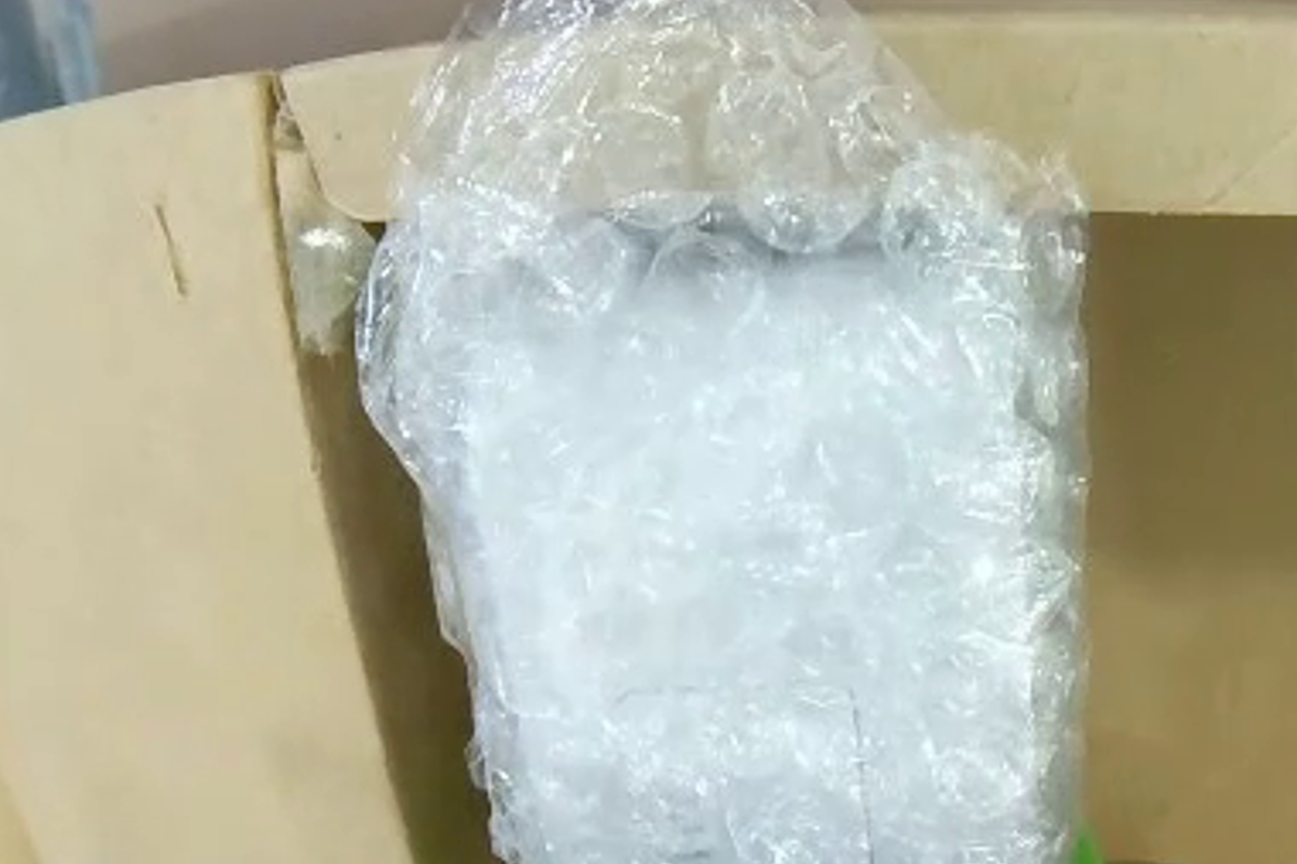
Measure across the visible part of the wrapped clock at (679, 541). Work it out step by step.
Real span ≈ 5.1 cm
Edge pixels: (429, 551), (1080, 525)
Span in pixels = sqrt((1080 - 429)^2 + (551 - 525)^2) = 652 px
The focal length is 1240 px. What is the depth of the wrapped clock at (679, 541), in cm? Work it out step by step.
Depth = focal length * real span / span in pixels = 1240 * 5.1 / 652 = 9.7 cm
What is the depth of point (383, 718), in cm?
12.9
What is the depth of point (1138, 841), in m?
0.221
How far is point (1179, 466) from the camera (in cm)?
19.1
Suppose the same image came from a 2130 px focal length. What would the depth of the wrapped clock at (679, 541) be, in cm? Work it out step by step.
Depth = focal length * real span / span in pixels = 2130 * 5.1 / 652 = 16.7 cm
